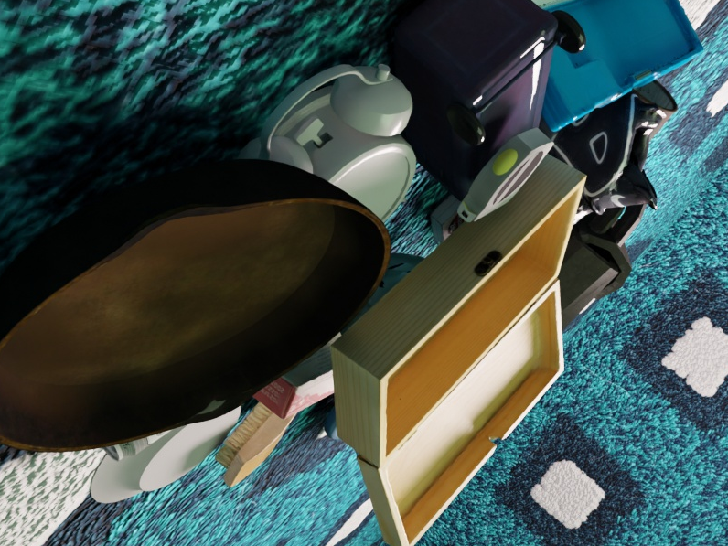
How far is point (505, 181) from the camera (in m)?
0.555
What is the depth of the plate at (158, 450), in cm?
73.8
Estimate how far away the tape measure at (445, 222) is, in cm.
84.3
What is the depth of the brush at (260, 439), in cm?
81.5
